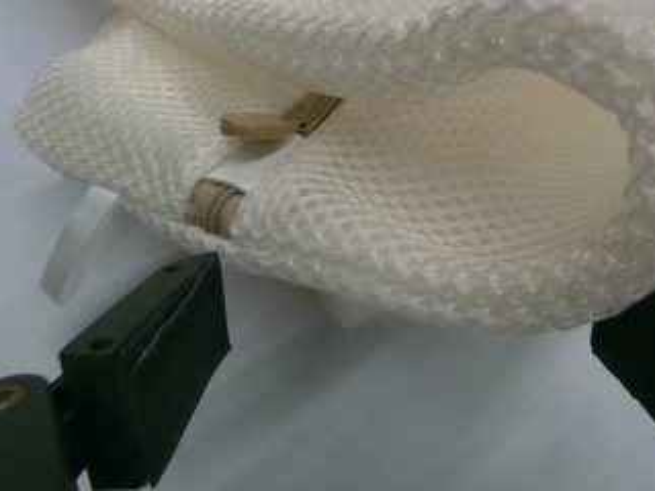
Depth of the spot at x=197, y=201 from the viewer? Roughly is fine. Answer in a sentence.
The spot at x=197, y=201 appears at a camera distance of 0.11 m.

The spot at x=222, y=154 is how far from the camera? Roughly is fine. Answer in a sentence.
The spot at x=222, y=154 has a depth from the camera of 0.11 m.

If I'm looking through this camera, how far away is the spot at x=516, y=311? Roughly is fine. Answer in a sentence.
The distance from the camera to the spot at x=516, y=311 comes out to 0.07 m.

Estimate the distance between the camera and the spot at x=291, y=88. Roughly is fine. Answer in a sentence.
Relative to the camera, the spot at x=291, y=88 sits at a depth of 0.13 m.

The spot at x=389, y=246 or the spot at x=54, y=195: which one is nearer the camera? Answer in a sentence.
Comparing the spot at x=389, y=246 with the spot at x=54, y=195, the nearer to the camera is the spot at x=389, y=246.

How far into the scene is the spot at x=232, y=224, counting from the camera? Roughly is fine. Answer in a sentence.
The spot at x=232, y=224 is at a depth of 0.09 m.

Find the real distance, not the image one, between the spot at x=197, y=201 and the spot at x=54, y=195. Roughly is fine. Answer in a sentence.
The Euclidean distance from the spot at x=197, y=201 to the spot at x=54, y=195 measures 0.08 m.

